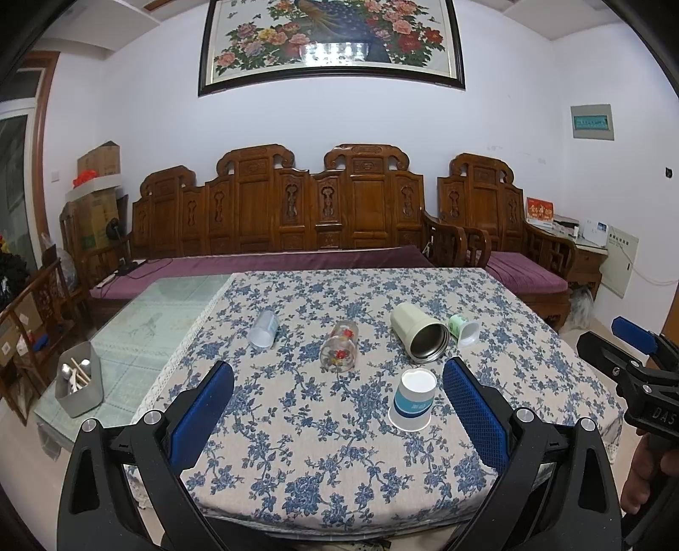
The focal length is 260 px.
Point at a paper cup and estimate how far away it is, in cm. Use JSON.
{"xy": [413, 399], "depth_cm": 32.5}
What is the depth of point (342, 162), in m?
1.47
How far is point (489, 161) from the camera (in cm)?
141.2
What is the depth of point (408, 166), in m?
1.46
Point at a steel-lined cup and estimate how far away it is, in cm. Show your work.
Position in the image: (425, 349)
Edges: (401, 341), (438, 320)
Apparent span = √((438 − 401)² + (341 − 320)²) = 43 px
True span ≈ 8.2 cm
Distance from the camera = focal length × true span ÷ apparent span = 260 × 8.2 ÷ 43 = 49.6 cm
